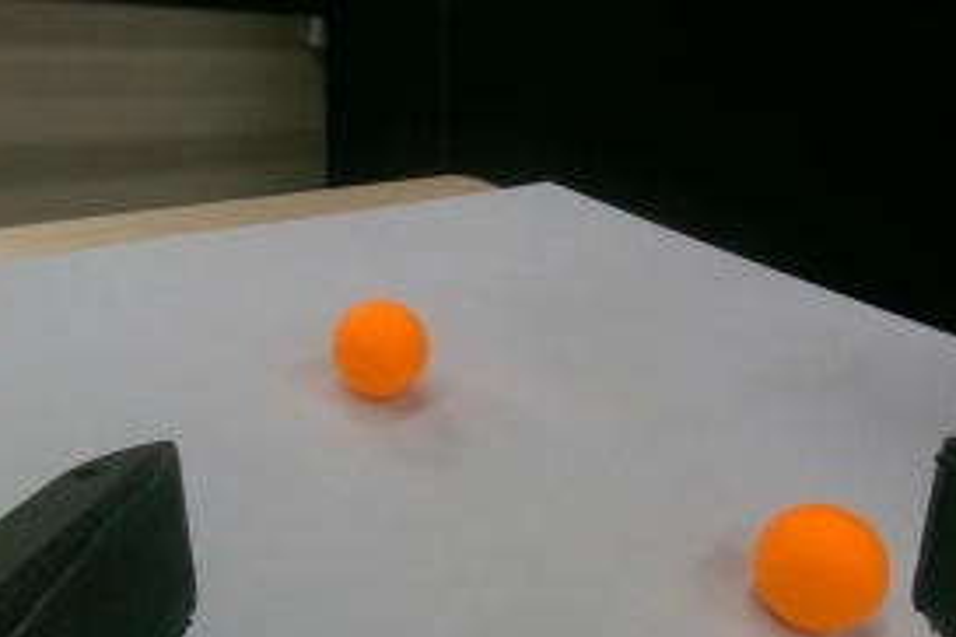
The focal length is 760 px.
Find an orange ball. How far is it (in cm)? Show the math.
Position in the image: (824, 568)
Edges: (778, 613), (867, 524)
Size in pixels = sqrt((867 - 778)^2 + (613 - 524)^2) = 126 px
Physical size ≈ 3.8 cm
Distance from the camera = focal length * physical size / size in pixels = 760 * 3.8 / 126 = 22.9 cm
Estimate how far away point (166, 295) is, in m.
0.377
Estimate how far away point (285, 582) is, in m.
0.229
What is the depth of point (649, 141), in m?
1.039
